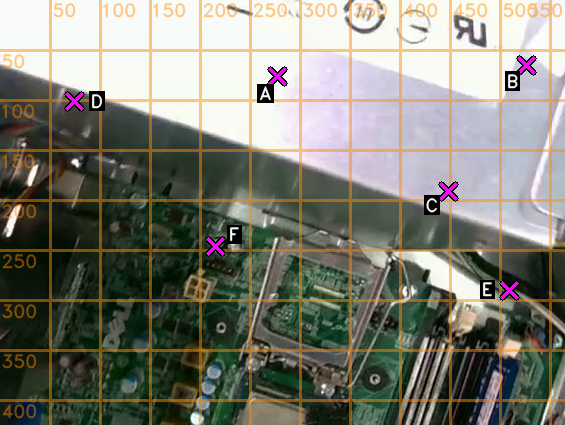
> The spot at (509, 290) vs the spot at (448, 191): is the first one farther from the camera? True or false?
true
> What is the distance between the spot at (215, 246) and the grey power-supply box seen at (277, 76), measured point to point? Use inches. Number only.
5.5
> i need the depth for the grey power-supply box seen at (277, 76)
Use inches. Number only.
3.0
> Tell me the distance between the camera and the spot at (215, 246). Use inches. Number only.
8.1
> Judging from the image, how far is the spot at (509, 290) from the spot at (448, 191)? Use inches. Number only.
6.2
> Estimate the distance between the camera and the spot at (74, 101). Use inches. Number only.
3.5
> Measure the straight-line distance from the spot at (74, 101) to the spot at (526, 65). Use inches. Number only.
3.2
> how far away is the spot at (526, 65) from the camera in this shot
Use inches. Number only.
2.9
